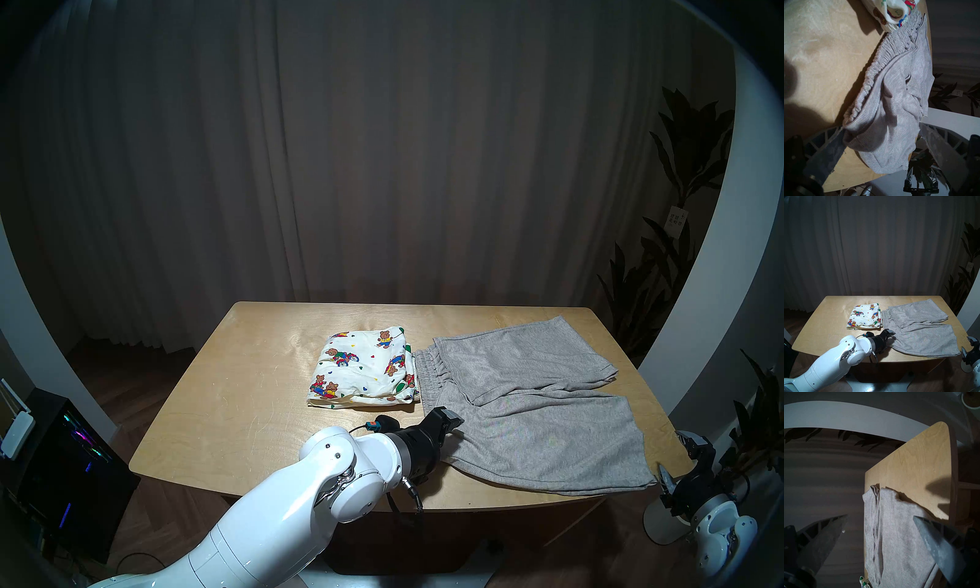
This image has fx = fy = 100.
farther from lens, the surface at <934, 69> or the surface at <896, 92> - the surface at <934, 69>
distance to the surface at <940, 50> minus distance to the surface at <852, 165> - 0.796 m
the surface at <967, 103> depth beyond the surface at <940, 121> - 0.248 m
depth of the surface at <896, 48> - 0.143 m
true distance the surface at <940, 121> to the surface at <896, 48> - 0.811 m
Distance (the surface at <852, 165>, the surface at <967, 103>) - 1.381 m
